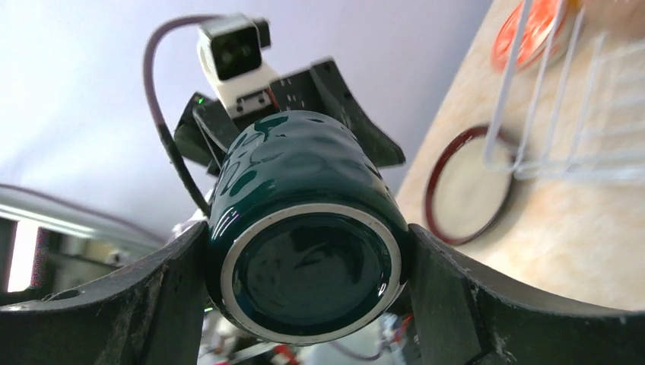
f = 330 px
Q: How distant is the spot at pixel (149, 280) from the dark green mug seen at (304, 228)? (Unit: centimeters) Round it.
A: About 5 centimeters.
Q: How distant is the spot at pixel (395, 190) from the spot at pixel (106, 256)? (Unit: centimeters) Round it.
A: About 74 centimeters.
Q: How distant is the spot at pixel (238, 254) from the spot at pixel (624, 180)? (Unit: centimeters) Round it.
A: About 39 centimeters.
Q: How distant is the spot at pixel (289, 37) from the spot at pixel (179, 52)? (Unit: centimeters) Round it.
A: About 23 centimeters.
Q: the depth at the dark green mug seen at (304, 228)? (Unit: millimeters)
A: About 115 millimeters.
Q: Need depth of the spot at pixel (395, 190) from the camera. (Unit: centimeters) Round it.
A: About 84 centimeters.
